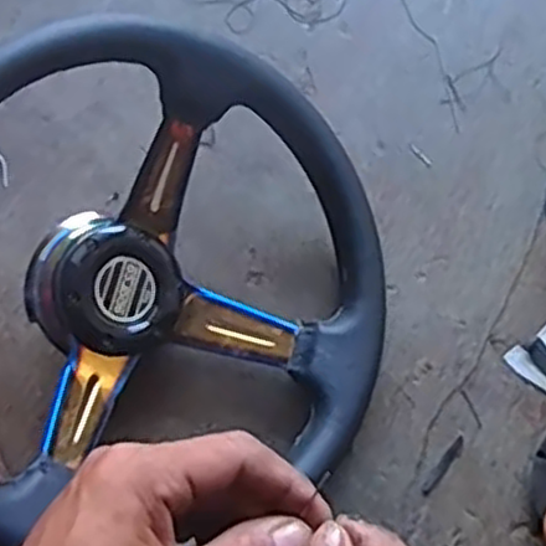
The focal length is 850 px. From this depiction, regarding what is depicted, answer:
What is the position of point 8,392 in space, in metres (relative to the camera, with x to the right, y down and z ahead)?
(-0.197, 0.089, 0.630)

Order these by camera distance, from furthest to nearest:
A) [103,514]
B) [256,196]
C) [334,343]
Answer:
1. [256,196]
2. [334,343]
3. [103,514]

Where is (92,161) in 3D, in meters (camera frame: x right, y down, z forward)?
(-0.144, -0.089, 0.666)

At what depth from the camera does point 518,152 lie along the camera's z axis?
64.9 cm

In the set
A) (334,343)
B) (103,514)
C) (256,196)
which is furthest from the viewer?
(256,196)

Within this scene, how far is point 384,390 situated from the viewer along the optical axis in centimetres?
61.0

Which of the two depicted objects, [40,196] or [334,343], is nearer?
[334,343]

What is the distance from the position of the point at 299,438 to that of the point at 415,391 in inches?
3.59

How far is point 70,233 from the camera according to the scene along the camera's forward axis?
0.57 metres

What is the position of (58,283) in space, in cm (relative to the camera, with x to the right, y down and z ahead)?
(-14.2, 0.7, 55.9)

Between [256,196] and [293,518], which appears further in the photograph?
[256,196]

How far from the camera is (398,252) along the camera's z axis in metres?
0.64

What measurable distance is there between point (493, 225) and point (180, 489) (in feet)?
1.29

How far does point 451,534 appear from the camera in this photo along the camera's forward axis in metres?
0.59

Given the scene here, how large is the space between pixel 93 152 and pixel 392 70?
0.25m

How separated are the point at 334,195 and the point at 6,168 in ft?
0.88

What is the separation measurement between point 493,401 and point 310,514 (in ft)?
1.00

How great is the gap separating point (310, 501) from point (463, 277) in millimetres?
331

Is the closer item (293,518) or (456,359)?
(293,518)

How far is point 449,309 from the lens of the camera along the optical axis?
62.5 cm

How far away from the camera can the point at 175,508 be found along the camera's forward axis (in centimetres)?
32.2

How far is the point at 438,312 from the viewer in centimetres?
62.4

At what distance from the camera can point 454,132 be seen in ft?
2.16
